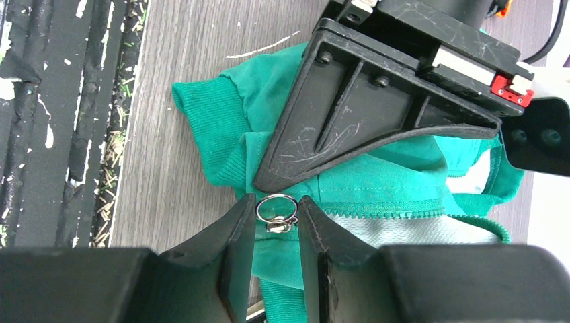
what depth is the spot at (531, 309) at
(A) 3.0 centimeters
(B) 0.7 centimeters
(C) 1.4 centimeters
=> (A) 3.0 centimeters
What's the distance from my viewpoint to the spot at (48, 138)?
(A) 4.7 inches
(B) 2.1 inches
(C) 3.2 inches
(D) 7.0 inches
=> (D) 7.0 inches
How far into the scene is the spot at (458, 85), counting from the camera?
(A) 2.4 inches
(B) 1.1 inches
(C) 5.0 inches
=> (C) 5.0 inches
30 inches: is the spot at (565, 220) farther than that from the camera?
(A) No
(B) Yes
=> (A) No
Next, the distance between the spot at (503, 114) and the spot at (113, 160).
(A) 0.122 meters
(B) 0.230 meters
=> (B) 0.230 meters
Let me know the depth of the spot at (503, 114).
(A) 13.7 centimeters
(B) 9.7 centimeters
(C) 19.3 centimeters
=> (A) 13.7 centimeters
